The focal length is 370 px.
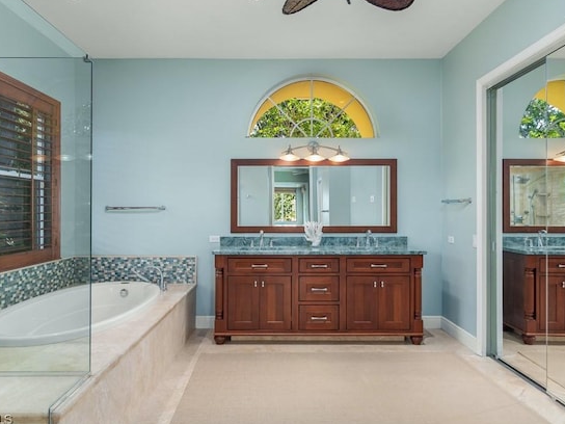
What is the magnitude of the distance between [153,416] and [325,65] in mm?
3613

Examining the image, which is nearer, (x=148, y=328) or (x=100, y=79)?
(x=148, y=328)

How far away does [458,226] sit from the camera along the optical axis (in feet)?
12.3

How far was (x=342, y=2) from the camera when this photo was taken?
2.98 m

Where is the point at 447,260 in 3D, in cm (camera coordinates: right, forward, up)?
(175, 400, -51)

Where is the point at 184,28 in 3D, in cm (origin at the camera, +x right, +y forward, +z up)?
(-89, 334, 167)

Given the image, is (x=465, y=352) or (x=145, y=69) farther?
(x=145, y=69)

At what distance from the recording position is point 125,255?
402 centimetres

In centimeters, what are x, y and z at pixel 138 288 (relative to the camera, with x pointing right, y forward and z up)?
(-146, 371, -77)

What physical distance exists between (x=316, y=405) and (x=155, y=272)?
92.2 inches

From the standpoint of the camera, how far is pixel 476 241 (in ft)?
11.0

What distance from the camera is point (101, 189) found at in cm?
401

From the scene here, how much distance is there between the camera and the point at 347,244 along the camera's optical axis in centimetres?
409

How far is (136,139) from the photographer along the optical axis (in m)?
4.02

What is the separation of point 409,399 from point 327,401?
1.82 ft

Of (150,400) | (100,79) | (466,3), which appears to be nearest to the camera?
(150,400)

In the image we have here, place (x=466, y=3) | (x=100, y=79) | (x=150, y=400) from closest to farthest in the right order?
1. (x=150, y=400)
2. (x=466, y=3)
3. (x=100, y=79)

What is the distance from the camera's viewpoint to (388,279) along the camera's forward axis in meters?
3.55

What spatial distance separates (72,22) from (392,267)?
12.0 feet

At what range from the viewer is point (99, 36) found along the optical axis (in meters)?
3.50

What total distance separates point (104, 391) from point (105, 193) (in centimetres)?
263

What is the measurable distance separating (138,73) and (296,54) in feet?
5.70
